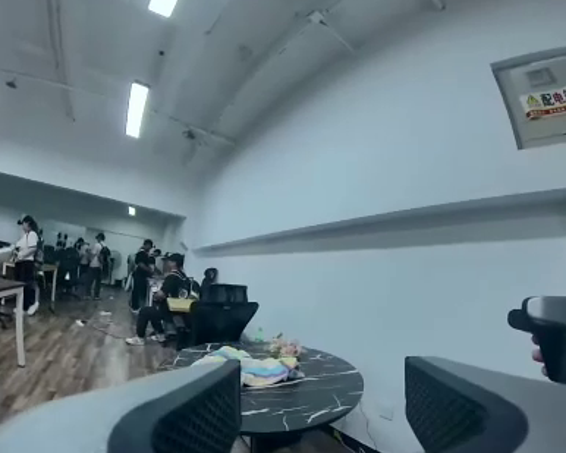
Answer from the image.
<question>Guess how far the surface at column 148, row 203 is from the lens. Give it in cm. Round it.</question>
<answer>roughly 398 centimetres</answer>
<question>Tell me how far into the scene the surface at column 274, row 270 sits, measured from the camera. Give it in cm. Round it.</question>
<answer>roughly 203 centimetres</answer>
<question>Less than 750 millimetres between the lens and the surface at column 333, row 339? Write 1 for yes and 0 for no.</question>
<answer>0</answer>
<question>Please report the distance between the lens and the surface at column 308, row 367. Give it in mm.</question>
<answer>roughly 821 millimetres</answer>
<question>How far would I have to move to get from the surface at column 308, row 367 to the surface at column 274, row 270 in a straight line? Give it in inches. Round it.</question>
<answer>roughly 49 inches</answer>
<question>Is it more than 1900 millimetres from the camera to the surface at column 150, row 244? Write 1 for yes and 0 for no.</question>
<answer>1</answer>
